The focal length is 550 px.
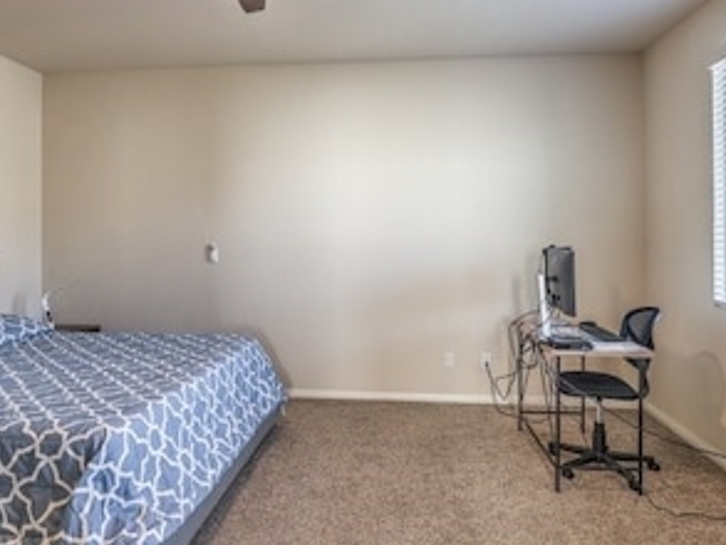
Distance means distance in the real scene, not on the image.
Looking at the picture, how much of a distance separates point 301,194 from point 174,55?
1.41 metres

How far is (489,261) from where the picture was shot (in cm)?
432

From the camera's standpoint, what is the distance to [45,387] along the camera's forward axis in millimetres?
2396

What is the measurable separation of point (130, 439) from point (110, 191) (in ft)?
10.5

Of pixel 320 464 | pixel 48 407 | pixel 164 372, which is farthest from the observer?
pixel 320 464

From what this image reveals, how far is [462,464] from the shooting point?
10.6ft

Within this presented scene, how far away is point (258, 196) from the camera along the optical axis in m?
4.41

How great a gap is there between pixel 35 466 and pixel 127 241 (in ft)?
9.96

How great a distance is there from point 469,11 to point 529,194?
58.2 inches

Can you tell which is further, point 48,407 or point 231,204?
point 231,204

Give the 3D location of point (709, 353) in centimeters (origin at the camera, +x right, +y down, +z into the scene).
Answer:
(203, 47, 337)

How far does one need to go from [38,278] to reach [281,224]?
6.96 feet

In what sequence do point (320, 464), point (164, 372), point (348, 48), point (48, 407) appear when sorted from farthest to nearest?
point (348, 48)
point (320, 464)
point (164, 372)
point (48, 407)

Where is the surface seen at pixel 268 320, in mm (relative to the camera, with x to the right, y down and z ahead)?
(-782, 379, 4446)

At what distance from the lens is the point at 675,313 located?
12.5ft

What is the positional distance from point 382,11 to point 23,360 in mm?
2896

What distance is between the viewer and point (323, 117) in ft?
14.2

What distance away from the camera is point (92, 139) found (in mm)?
4474

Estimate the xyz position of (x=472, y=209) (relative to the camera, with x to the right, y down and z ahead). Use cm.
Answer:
(82, -50, 431)

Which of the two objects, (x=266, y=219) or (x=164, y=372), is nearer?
(x=164, y=372)

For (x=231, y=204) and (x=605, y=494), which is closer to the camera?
(x=605, y=494)

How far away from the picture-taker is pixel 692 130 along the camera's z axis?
3.55m

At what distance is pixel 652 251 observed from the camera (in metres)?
4.13
